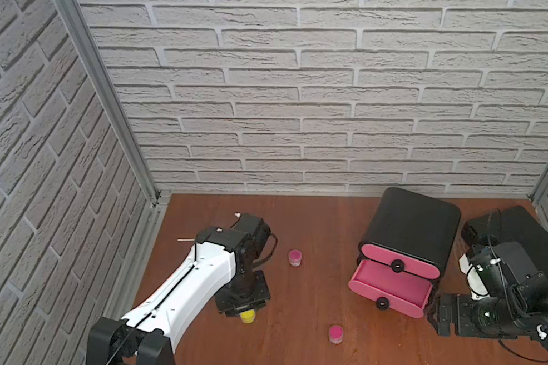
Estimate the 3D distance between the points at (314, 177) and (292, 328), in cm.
47.7
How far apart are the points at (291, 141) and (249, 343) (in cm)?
55.4
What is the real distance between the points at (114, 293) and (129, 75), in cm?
55.3
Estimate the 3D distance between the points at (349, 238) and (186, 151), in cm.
52.7
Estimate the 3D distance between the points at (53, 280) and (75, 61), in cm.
48.0
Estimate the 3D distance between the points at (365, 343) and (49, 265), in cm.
68.2
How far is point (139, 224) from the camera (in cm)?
120.8
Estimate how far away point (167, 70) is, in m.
0.965
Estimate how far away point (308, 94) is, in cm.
101.6
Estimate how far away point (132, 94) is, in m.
1.012
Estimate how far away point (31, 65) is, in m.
0.747
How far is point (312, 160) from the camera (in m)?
1.176
